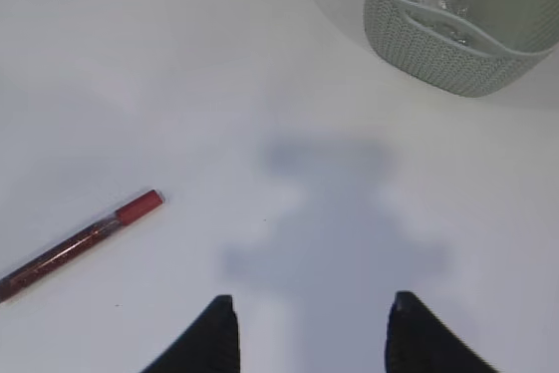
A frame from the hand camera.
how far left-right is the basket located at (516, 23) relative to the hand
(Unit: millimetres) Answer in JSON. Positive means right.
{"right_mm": 191}

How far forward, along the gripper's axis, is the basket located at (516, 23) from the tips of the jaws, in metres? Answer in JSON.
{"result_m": 0.364}

